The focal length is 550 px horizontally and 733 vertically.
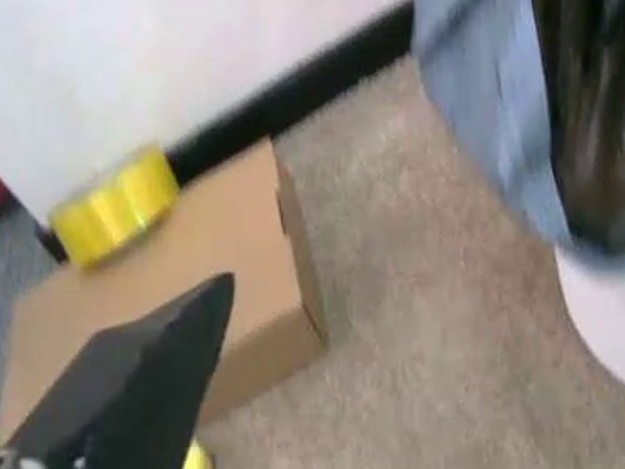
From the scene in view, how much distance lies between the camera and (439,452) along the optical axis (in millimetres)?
389

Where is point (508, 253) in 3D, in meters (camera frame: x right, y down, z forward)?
(0.171, 0.012, 0.456)

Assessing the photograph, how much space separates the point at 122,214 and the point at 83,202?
3.5 cm

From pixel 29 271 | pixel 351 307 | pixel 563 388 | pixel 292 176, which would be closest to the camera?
pixel 563 388

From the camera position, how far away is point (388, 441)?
411 millimetres

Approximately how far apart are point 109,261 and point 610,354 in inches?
18.27

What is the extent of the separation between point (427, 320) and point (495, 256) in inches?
2.93

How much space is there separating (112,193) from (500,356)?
375 mm

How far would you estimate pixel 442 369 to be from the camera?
42.5cm

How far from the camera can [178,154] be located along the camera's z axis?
0.66m

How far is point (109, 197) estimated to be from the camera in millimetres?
550

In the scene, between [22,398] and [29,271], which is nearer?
[22,398]

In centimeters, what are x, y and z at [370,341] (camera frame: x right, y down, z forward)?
(5.1, 7.0, 46.9)

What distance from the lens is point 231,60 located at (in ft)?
2.04

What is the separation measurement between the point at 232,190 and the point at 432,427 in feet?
0.87

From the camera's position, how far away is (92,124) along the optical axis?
63.0 cm

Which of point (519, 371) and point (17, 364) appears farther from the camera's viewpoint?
point (17, 364)

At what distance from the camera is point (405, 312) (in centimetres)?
46.8

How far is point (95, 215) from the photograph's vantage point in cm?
54.9

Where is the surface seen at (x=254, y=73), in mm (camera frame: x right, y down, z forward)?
(-60, -132, 636)

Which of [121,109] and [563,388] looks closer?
[563,388]

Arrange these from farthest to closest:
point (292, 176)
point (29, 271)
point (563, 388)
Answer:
point (29, 271) > point (292, 176) > point (563, 388)

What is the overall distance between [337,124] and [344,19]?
8.6 cm
